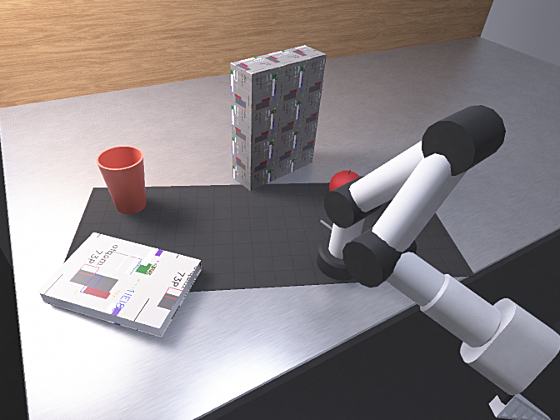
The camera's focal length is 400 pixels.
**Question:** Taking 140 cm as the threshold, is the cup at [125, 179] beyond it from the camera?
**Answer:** no

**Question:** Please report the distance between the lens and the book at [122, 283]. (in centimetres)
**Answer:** 56.3 cm

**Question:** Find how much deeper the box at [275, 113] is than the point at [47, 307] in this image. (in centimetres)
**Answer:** 15.9 cm

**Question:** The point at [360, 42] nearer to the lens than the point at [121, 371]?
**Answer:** no

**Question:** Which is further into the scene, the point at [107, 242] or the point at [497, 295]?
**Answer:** the point at [497, 295]

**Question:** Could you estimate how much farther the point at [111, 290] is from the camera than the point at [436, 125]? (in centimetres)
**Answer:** 17.0 cm

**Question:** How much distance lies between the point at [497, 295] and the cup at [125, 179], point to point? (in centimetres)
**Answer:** 176.5 cm

